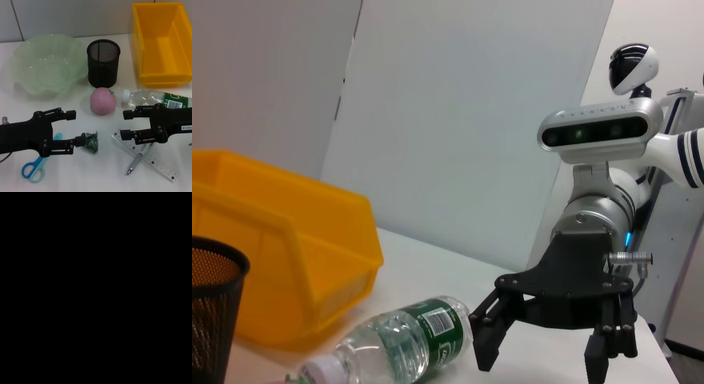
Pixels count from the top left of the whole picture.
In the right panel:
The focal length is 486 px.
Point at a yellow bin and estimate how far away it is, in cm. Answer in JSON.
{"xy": [280, 265], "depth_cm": 39.0}
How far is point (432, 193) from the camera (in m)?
0.850
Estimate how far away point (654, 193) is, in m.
1.879
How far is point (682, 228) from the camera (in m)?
1.865
